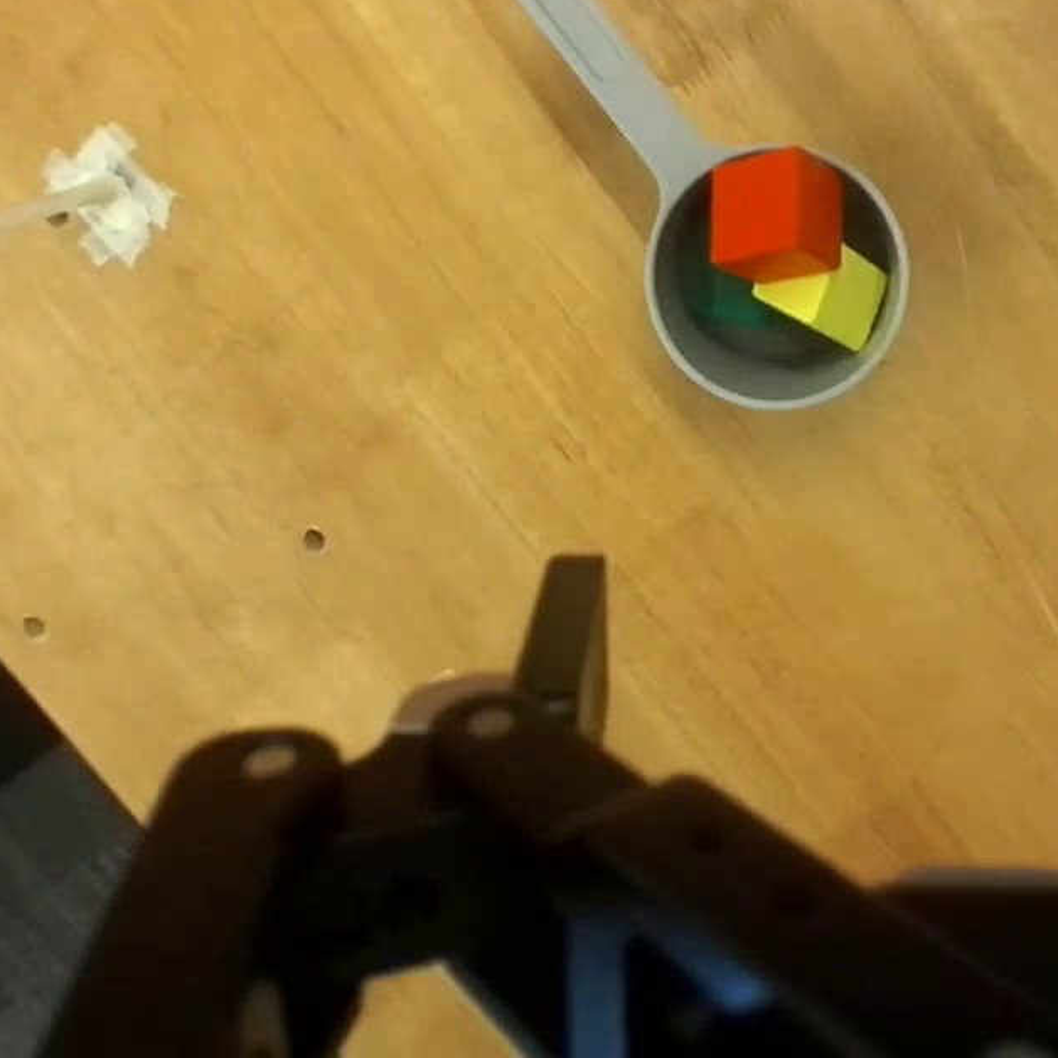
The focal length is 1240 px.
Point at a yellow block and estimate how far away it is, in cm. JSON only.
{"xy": [846, 295], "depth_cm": 40.8}
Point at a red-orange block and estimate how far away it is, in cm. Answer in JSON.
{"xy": [772, 211], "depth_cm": 37.3}
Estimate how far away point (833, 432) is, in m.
0.474
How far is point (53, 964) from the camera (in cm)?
162.5
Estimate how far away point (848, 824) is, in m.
0.515
